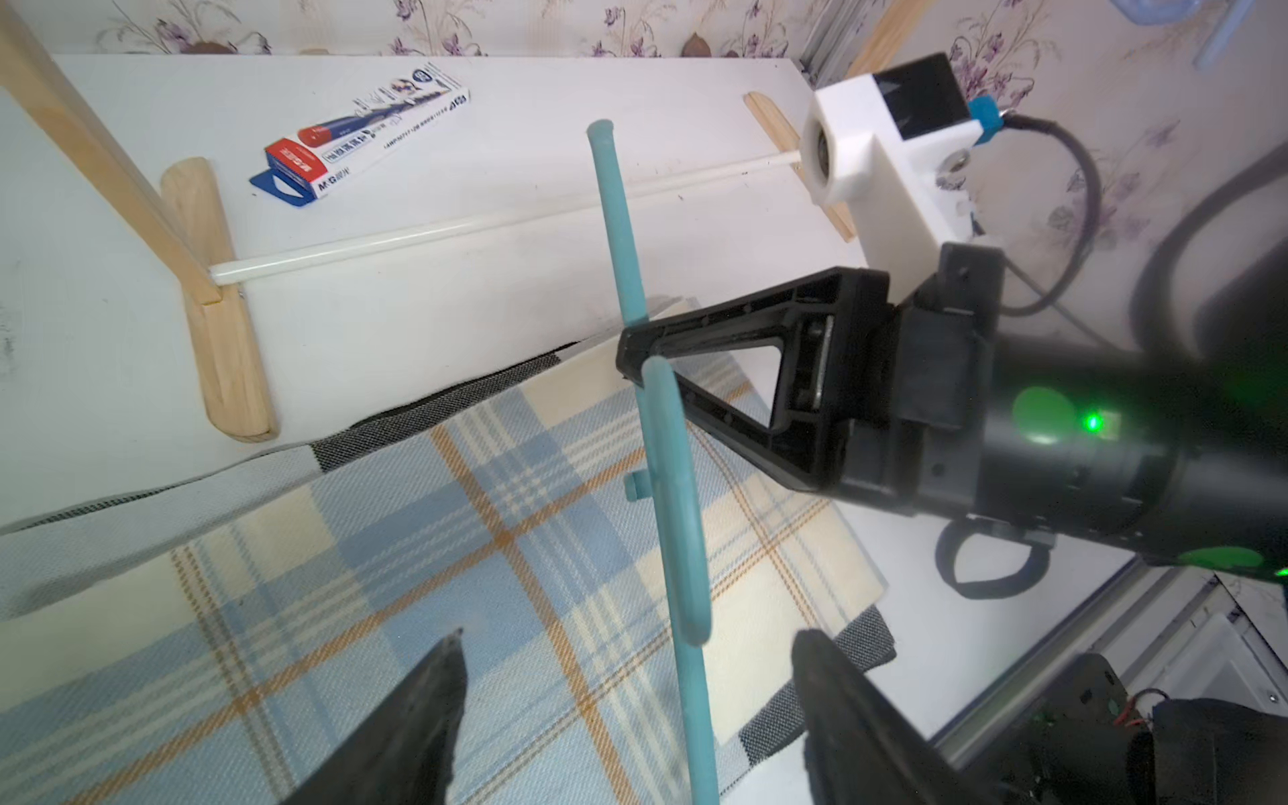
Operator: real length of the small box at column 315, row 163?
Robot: 19.8 centimeters
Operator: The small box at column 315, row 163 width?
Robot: 5.0 centimeters
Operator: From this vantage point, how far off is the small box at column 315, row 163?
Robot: 36.3 centimeters
